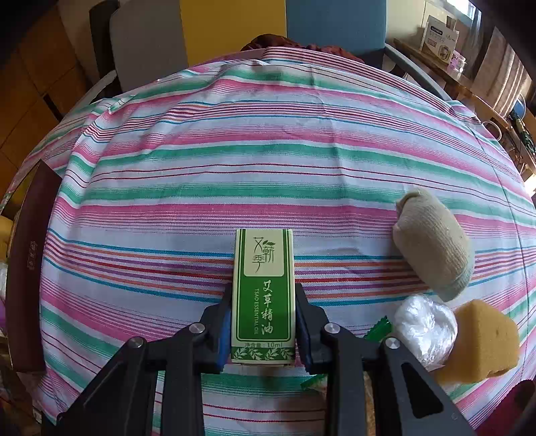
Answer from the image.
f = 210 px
The picture puts the green oil carton at a depth of 9.5cm.
The real-world width of the green oil carton is close to 3.0cm.
